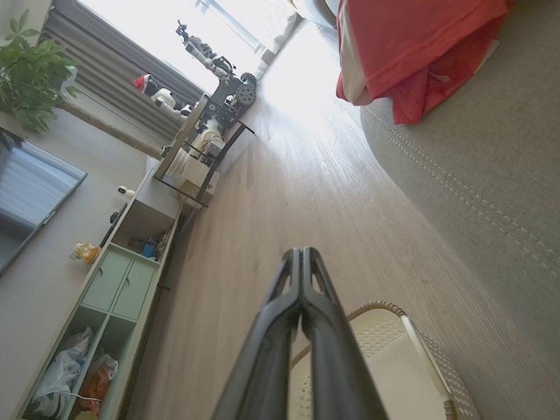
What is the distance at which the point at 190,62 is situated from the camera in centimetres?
359.3

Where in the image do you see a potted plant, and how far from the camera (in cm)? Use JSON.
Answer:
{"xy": [14, 87], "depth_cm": 285.6}

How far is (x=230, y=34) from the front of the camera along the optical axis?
3460mm

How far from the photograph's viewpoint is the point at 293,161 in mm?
1449

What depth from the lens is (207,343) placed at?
1.246 meters

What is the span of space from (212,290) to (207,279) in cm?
15.2

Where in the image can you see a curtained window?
(160,35)

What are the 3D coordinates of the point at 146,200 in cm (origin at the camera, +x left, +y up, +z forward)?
(101.4, 7.3, 228.4)

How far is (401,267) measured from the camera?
2.053ft

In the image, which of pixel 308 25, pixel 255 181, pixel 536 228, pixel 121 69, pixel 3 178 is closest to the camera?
pixel 536 228

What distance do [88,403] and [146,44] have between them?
11.827 feet

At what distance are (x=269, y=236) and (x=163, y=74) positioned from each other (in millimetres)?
3167

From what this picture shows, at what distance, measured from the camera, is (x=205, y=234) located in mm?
2096

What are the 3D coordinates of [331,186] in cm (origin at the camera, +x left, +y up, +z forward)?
(-18.3, 8.2, 103.5)

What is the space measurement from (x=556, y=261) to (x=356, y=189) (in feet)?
2.508

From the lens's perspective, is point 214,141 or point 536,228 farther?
point 214,141

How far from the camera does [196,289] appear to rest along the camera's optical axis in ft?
5.581

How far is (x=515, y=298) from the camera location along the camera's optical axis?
0.177 metres

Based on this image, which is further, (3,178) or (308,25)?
(308,25)
